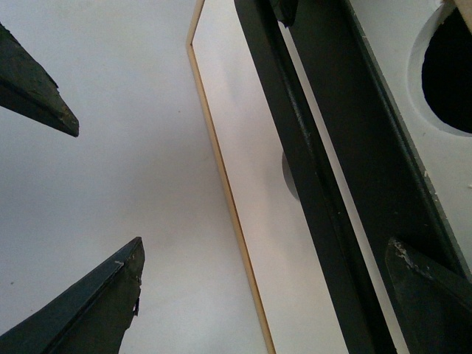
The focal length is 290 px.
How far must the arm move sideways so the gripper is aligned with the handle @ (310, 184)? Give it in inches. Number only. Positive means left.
-0.6
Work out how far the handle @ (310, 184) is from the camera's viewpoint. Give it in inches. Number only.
3.6
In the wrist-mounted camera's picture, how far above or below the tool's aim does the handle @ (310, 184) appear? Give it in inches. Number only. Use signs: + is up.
0.9
